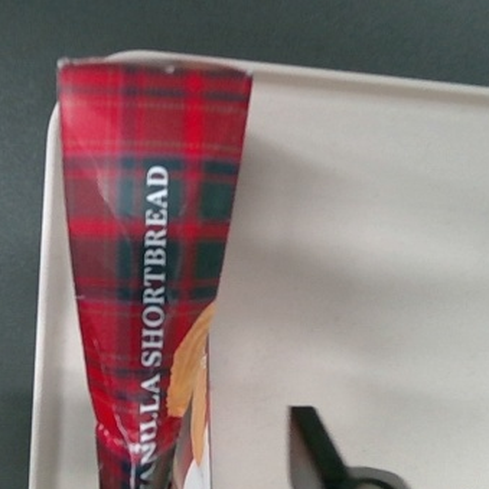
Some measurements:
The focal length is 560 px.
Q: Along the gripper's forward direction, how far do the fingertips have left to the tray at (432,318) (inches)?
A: 3.0
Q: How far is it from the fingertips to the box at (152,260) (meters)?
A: 0.078
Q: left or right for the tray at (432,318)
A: right
